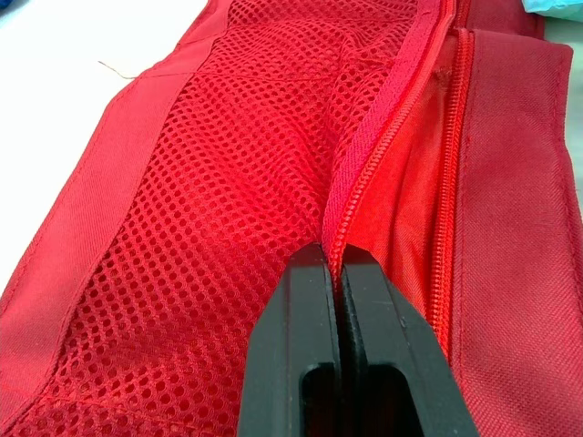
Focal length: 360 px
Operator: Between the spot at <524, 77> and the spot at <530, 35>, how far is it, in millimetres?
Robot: 30
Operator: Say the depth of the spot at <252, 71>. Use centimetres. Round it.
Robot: 15
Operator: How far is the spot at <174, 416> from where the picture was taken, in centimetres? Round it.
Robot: 9
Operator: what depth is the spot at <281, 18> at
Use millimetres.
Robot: 162
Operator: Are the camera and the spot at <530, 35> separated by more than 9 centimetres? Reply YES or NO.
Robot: YES
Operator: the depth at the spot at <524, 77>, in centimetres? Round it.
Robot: 13
